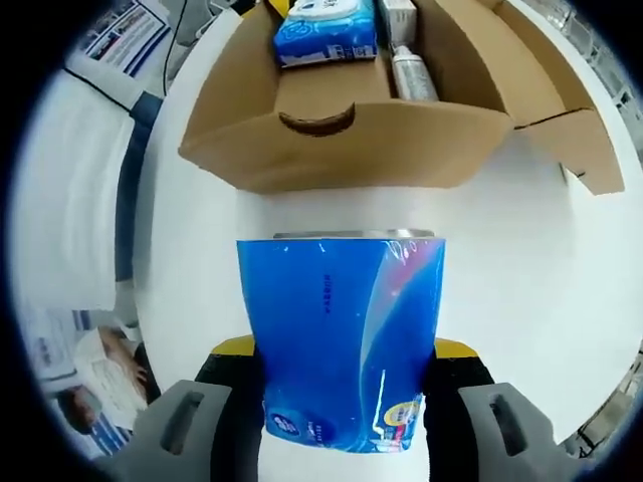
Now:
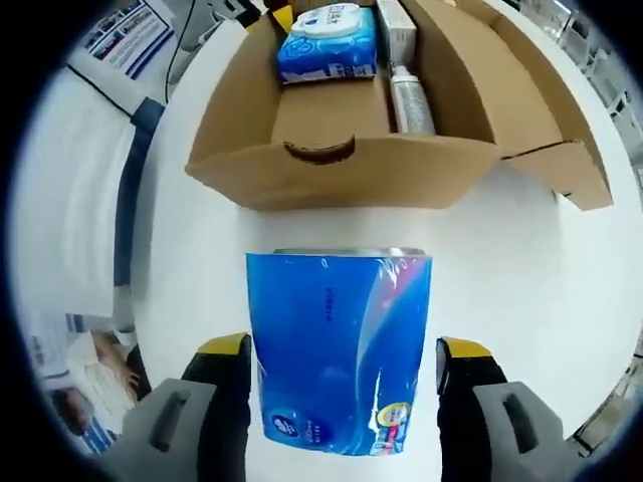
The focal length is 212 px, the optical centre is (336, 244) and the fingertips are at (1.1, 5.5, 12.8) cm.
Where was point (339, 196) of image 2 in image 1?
[341, 174]
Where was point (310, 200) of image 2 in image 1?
[312, 179]
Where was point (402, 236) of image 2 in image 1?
[409, 218]
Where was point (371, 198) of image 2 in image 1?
[375, 176]
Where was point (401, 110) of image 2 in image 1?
[404, 88]
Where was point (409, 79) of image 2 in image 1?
[411, 58]
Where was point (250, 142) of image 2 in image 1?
[245, 118]
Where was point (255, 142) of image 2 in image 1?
[249, 117]
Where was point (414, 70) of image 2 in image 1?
[416, 50]
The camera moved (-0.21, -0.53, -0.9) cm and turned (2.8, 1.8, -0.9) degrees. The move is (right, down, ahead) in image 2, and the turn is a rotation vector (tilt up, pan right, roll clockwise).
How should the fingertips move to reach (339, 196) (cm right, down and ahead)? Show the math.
Match in image 1: (341, 174)
Lens distortion: too large to triangulate
Depth by eye ≈ 13.6 cm
Right of the camera = (x - centre x) · depth / focal length = (339 - 336) · 13.6 / 212 = 0.2 cm
Down from the camera = (y - centre y) · depth / focal length = (196 - 244) · 13.6 / 212 = -3.1 cm
From the fingertips = (right, down, depth) - fingertips = (0.2, -3.1, 13.6) - (1.1, 5.5, 12.8) = (-0.9, -8.6, 0.8) cm
If I closed now, would that point be between the fingertips? no
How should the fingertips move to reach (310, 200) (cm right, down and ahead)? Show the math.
Match in image 1: (312, 179)
Lens distortion: too large to triangulate
Depth by eye ≈ 14.2 cm
Right of the camera = (x - centre x) · depth / focal length = (310 - 336) · 14.2 / 212 = -1.7 cm
Down from the camera = (y - centre y) · depth / focal length = (200 - 244) · 14.2 / 212 = -2.9 cm
From the fingertips = (right, down, depth) - fingertips = (-1.7, -2.9, 14.2) - (1.1, 5.5, 12.8) = (-2.8, -8.4, 1.4) cm
If I closed now, would that point be between the fingertips? no
